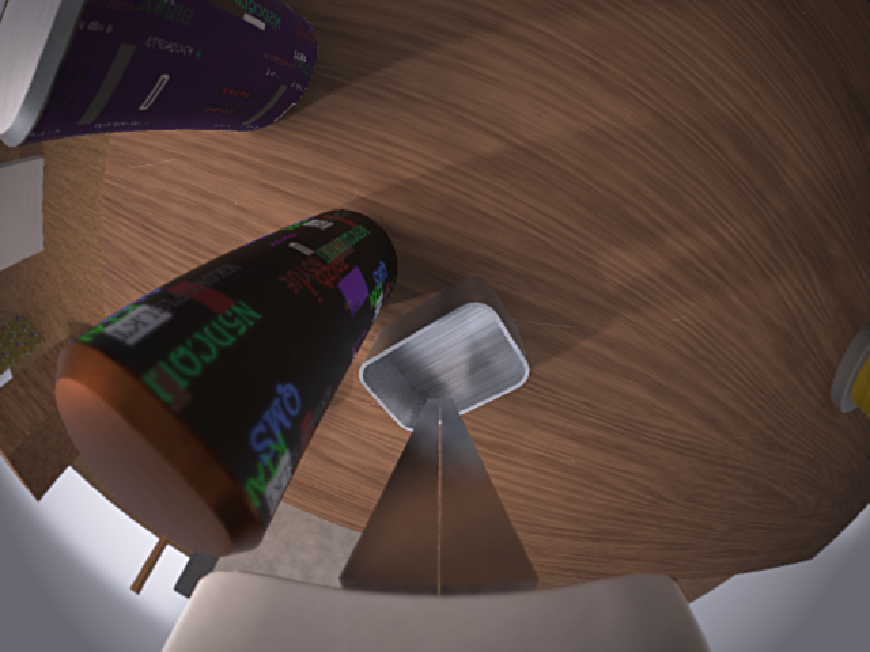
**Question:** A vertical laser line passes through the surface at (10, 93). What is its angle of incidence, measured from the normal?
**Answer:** Approximately 0°

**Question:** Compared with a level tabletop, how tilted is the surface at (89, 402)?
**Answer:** Approximately 0°

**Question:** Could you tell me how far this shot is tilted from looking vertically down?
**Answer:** Approximately 27°

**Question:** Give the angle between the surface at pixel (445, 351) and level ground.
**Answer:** Approximately 0°

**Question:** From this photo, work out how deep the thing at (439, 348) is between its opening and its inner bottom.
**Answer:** Approximately 31mm

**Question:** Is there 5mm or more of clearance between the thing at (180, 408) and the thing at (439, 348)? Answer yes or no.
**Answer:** Yes

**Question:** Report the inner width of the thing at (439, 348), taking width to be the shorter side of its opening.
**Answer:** Approximately 41mm

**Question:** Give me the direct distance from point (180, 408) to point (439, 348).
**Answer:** Approximately 143mm

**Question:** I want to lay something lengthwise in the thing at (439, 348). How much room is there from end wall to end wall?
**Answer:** Approximately 64mm

